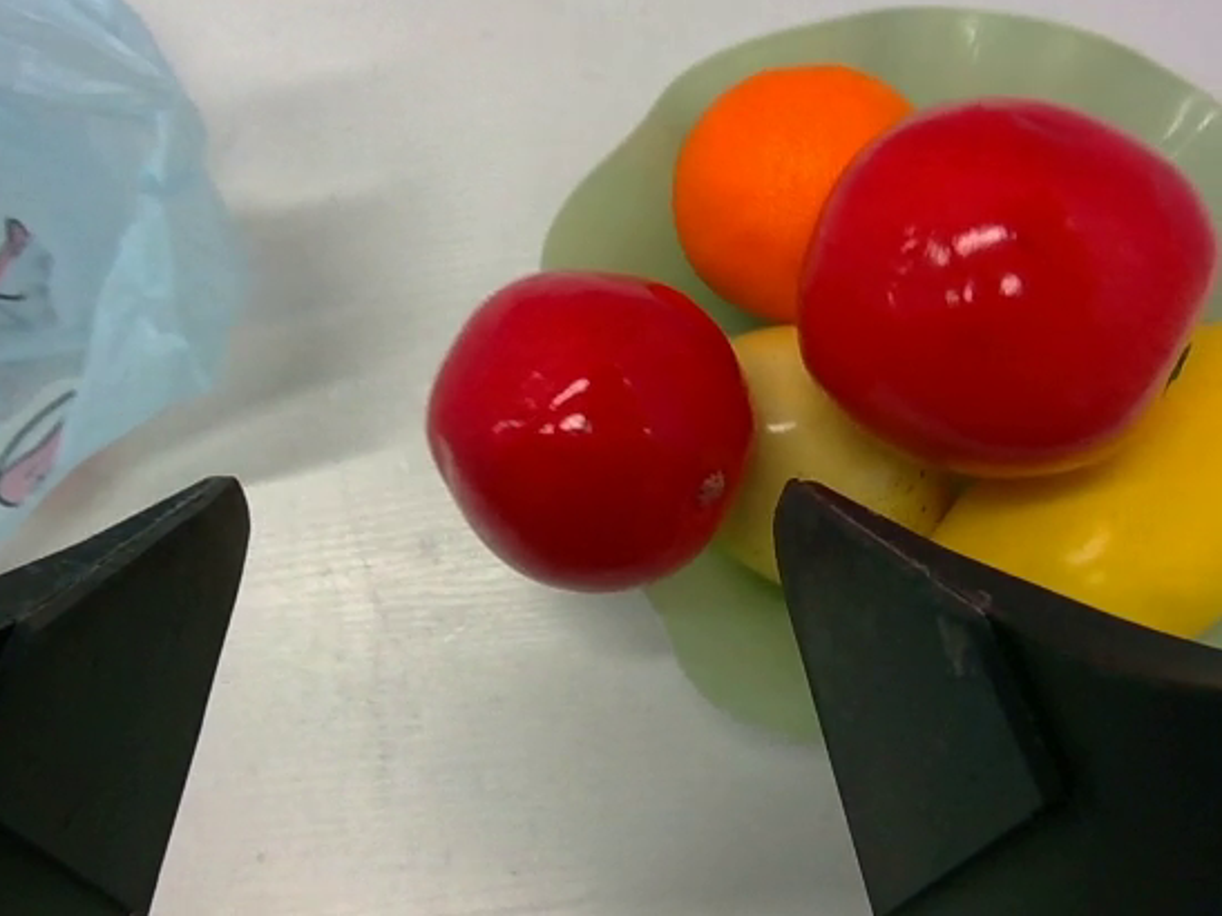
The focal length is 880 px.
Planning a pinch grasp on the red fruit at pixel 588,412: how wide is it?
Around 7.1 cm
Depth-wise, which is further back, the plastic bag at pixel 21,284 or the green scalloped dish at pixel 946,54?
The plastic bag
Given the orange ball at pixel 762,161 and the red fruit at pixel 588,412, return the one farther from the camera.
The orange ball
